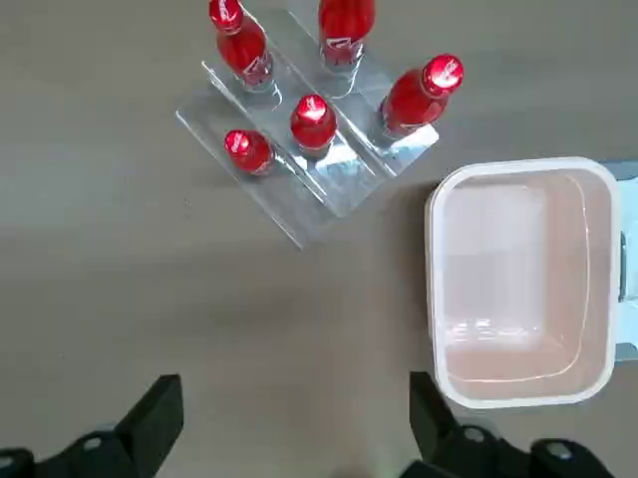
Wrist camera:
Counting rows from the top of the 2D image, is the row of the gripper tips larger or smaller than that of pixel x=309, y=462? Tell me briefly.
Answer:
The row number is smaller for the gripper tips.
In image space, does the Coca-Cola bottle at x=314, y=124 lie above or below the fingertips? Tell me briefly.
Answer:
The Coca-Cola bottle at x=314, y=124 appears above the fingertips in the image.
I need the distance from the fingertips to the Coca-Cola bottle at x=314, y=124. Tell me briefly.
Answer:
The gap is 258 mm.
